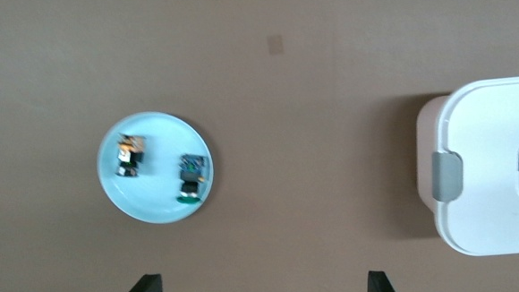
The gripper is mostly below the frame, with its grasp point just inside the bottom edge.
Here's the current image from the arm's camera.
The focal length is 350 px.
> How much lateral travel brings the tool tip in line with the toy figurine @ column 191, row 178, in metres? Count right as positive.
-0.149
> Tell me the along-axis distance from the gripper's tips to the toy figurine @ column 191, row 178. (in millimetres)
396
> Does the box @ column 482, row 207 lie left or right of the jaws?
right
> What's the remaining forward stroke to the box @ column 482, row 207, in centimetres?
28.7
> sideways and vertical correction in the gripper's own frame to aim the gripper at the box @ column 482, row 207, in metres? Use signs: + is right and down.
0.264, 0.041
